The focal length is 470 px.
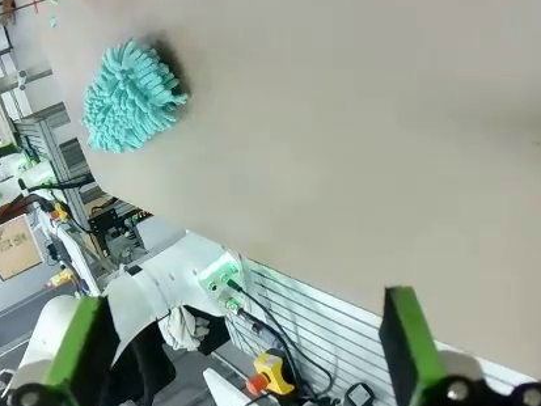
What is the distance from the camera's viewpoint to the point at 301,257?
1.548 ft

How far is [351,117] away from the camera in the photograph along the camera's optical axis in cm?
33.1

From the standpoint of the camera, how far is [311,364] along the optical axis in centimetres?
90.5

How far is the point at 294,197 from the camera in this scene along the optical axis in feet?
1.418

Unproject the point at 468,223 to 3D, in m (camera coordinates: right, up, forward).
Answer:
(0.130, -0.014, 0.292)

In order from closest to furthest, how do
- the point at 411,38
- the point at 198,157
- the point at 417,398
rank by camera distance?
1. the point at 417,398
2. the point at 411,38
3. the point at 198,157

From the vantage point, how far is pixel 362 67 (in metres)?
0.300

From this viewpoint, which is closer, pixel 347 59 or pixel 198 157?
pixel 347 59

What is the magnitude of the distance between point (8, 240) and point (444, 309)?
299.6cm

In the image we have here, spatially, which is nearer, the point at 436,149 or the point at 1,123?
the point at 436,149

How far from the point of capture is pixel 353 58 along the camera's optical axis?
0.302 meters

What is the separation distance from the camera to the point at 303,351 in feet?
2.973

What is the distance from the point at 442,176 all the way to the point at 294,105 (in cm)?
13.6

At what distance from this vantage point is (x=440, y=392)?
92 millimetres

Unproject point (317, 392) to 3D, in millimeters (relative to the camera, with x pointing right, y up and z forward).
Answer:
(102, -388, 919)

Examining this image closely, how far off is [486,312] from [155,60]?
39.3cm

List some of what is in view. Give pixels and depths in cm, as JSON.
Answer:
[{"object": "duster", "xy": [132, 96], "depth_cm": 47.6}]

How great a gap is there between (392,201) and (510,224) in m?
0.095
